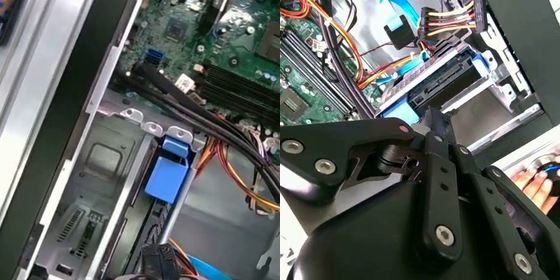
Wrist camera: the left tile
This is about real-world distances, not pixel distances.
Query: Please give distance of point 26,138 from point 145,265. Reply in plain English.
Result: approx 265 mm
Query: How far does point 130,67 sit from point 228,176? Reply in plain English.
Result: roughly 166 mm
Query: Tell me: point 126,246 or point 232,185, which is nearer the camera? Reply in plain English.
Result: Pretty sure it's point 126,246.
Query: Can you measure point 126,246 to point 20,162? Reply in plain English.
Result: Close to 203 mm.
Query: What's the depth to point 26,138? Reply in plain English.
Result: Maybe 369 mm.
